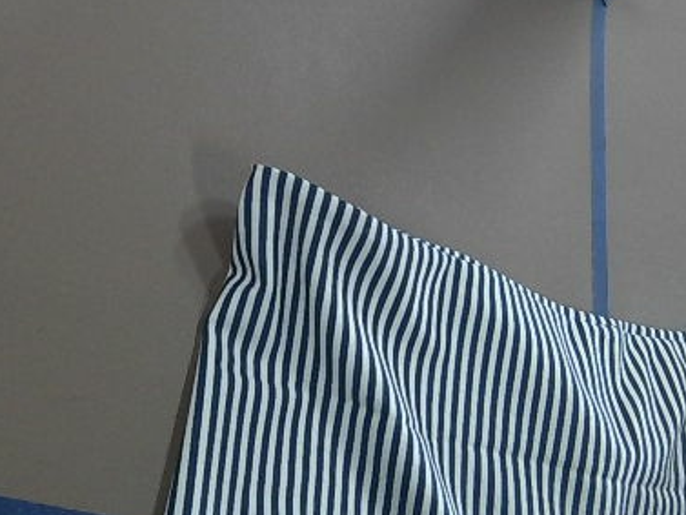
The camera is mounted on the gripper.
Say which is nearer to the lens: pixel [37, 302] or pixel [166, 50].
Pixel [37, 302].
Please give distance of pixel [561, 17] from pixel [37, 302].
33.8 centimetres.
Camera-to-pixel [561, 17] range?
49.2 centimetres.
